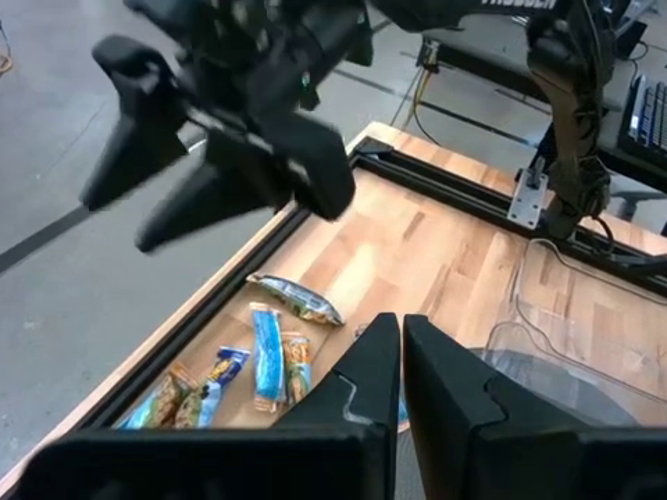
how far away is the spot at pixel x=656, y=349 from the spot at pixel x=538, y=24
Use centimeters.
47.5
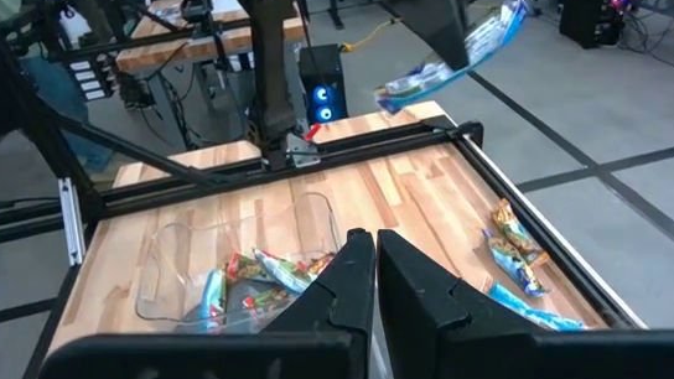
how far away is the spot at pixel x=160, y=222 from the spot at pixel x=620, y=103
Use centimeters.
279.9
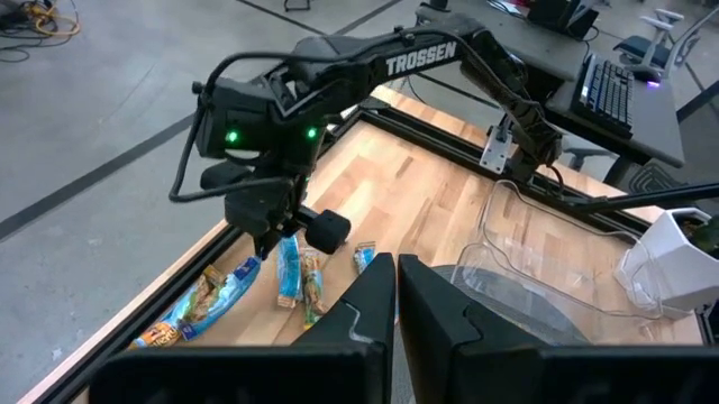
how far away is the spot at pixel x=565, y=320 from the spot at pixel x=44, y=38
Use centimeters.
305.4
